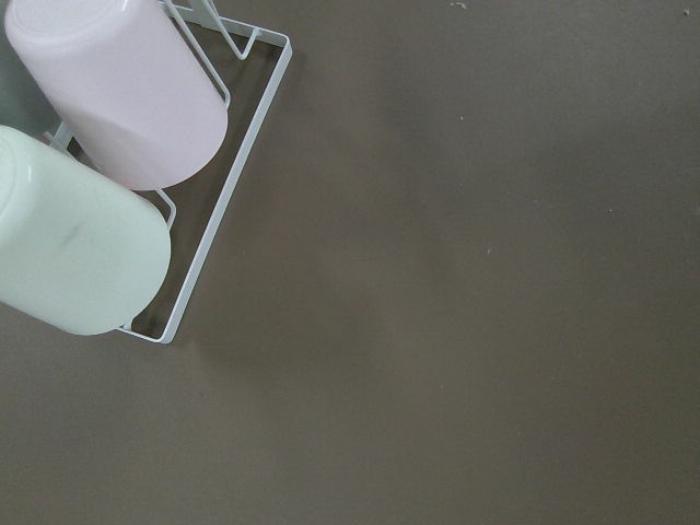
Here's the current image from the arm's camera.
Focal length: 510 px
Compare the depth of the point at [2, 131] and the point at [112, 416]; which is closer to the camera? The point at [2, 131].
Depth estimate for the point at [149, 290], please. 9.6 inches.
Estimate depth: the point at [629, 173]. 13.3 inches.
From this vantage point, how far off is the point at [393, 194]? 13.6 inches.
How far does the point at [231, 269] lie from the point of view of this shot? 13.4 inches.
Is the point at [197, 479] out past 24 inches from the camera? Nope.
